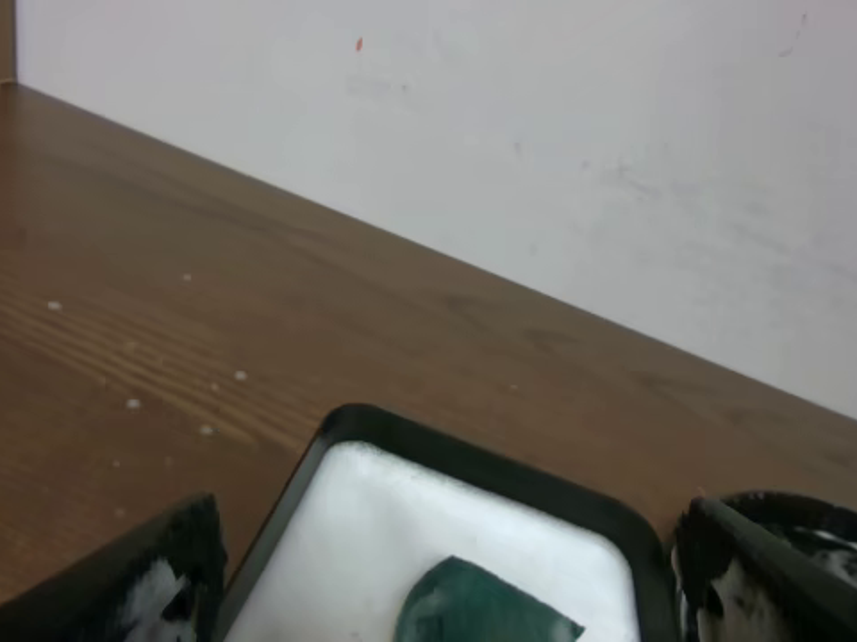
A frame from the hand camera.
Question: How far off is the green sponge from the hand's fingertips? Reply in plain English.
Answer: The green sponge sits 170 millimetres from the gripper's fingertips.

